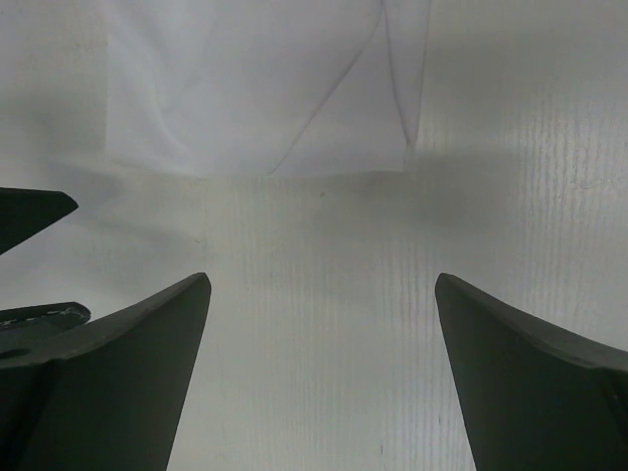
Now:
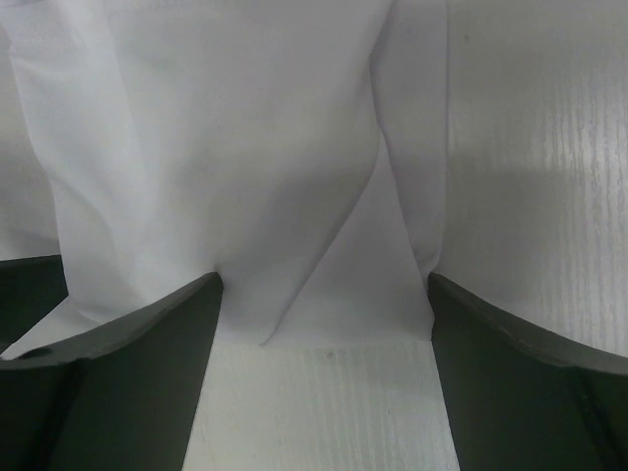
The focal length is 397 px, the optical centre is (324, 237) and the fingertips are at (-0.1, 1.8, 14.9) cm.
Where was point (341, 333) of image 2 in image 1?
[338, 162]
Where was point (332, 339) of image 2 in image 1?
[330, 167]
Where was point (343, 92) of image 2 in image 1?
out of view
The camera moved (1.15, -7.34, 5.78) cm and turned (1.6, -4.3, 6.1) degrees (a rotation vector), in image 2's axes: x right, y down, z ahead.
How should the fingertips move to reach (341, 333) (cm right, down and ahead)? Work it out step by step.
Match in image 1: (338, 162)
Lens distortion: small
Without the rotation = (338, 162) rotated by (-1.6, 4.3, -6.1) degrees = (360, 170)
Disparity in y = 170 - 333 = -163 px
Pixels from centre = 170 - 237 = -67 px
Depth = (focal length × move down - pixels from centre × move ahead) / disparity = (397 × (-7.34) - (-67) × 5.78) / (-163) = (-2913.98 - (-387.26)) / (-163) = -2526.72 / (-163) = 15.5 cm
Right of the camera = (x - centre x) × depth / focal length = (341 - 324) × 15.5 / 397 = 0.7 cm
Down from the camera = (y - centre y) × depth / focal length = (333 - 237) × 15.5 / 397 = 3.7 cm
Offset = (right, down, depth) - fingertips = (0.7, 3.7, 15.5) - (-0.1, 1.8, 14.9) = (0.8, 1.9, 0.6) cm
Between the fingers? maybe
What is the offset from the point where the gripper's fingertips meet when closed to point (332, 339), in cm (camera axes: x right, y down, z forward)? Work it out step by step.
Match in image 1: (330, 167)
Lens distortion: small
Without the rotation = (330, 167) rotated by (-1.6, 4.3, -6.1) degrees = (353, 176)
Disparity in y = 176 - 339 = -163 px
Pixels from centre = 176 - 237 = -61 px
Depth = (focal length × move down - pixels from centre × move ahead) / disparity = (397 × (-7.34) - (-61) × 5.78) / (-163) = (-2913.98 - (-352.58)) / (-163) = -2561.4 / (-163) = 15.7 cm
Right of the camera = (x - centre x) × depth / focal length = (332 - 324) × 15.7 / 397 = 0.3 cm
Down from the camera = (y - centre y) × depth / focal length = (339 - 237) × 15.7 / 397 = 4.0 cm
Offset = (right, down, depth) - fingertips = (0.3, 4.0, 15.7) - (-0.1, 1.8, 14.9) = (0.4, 2.2, 0.8) cm
Between the fingers? no
